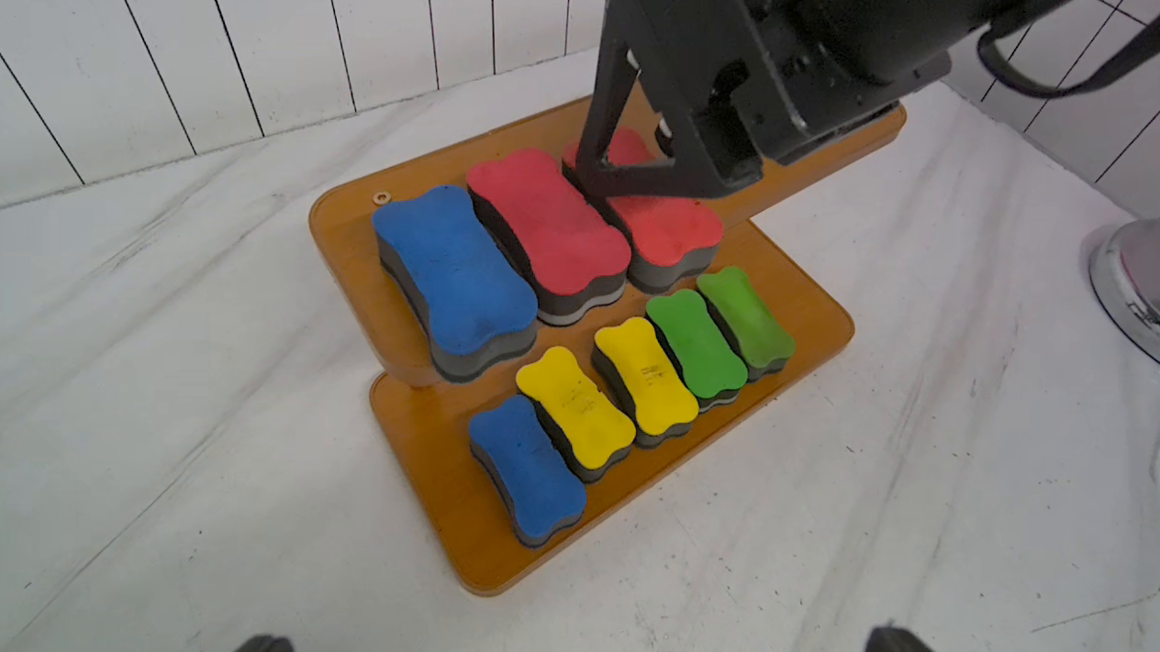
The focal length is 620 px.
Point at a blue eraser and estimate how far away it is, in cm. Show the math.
Location: (540, 489)
Edge pixels: (496, 408), (560, 529)
Size in pixels = √((560 - 496)² + (529 - 408)²) = 137 px
True size ≈ 6.6 cm
Distance = focal length · true size / size in pixels = 620 · 6.6 / 137 = 29.9 cm
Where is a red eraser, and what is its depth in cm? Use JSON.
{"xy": [564, 248], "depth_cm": 21.8}
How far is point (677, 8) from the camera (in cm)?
15.8
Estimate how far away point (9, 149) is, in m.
0.398
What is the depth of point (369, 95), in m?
0.529
